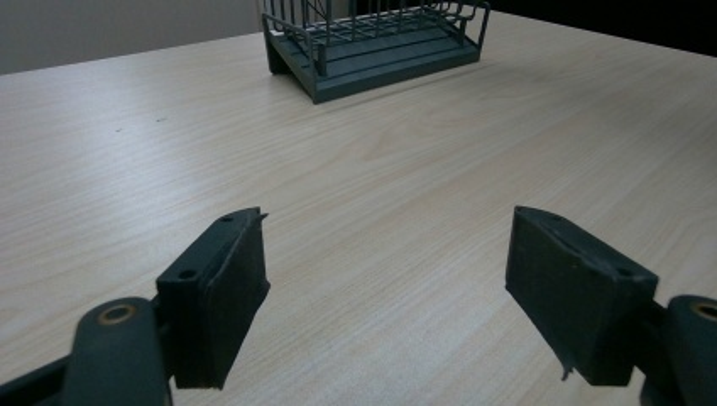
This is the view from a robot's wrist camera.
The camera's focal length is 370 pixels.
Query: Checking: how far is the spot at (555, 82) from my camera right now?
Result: Looks like 15.6 inches.
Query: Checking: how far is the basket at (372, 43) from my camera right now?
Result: Looks like 15.4 inches.
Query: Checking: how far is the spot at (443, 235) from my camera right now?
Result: Looks like 8.4 inches.
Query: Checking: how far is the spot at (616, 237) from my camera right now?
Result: Looks like 8.5 inches.
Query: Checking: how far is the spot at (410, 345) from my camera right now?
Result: Looks like 6.3 inches.
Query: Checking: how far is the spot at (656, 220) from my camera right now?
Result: Looks like 9.0 inches.
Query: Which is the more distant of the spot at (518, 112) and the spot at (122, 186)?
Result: Probably the spot at (518, 112).
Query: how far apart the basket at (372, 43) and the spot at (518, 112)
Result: Somewhere around 6.6 inches.
